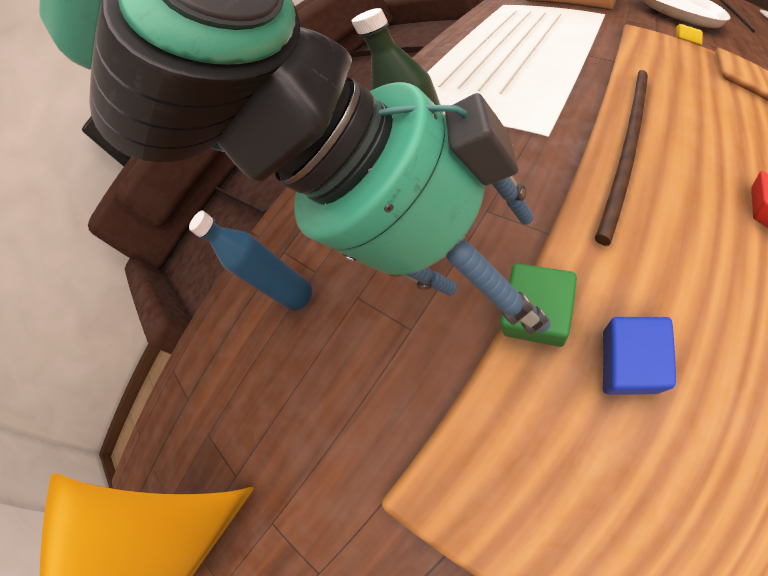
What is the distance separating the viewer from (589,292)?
315 millimetres

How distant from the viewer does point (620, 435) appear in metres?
0.24

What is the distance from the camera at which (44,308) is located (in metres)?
1.19

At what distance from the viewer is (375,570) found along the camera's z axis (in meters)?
0.28

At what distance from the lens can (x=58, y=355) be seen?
132.4 cm

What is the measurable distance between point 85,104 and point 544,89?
2080mm

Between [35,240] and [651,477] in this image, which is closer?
[651,477]

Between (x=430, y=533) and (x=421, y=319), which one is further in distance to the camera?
(x=421, y=319)

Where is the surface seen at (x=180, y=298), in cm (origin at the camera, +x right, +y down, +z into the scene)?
(-96.5, 5.0, 132.4)

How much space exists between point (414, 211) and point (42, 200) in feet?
7.00

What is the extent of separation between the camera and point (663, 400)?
0.759ft

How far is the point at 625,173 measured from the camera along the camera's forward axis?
1.081 feet

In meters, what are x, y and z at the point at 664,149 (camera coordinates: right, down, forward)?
(0.435, -0.215, 0.334)

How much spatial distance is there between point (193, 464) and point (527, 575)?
21.49 inches

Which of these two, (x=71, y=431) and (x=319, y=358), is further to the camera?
(x=71, y=431)

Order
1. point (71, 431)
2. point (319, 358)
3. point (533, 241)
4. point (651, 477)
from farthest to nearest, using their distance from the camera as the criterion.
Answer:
1. point (71, 431)
2. point (319, 358)
3. point (533, 241)
4. point (651, 477)

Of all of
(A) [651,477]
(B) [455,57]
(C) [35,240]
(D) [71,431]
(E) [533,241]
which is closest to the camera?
(A) [651,477]

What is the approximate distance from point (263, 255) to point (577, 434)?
42.5 centimetres

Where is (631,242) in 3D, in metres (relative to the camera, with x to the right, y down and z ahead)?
(0.304, -0.056, 0.313)

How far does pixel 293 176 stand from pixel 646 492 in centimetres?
40.0

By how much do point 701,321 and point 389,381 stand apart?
15.48 inches

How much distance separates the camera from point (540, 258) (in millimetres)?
358

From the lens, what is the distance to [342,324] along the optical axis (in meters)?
0.46
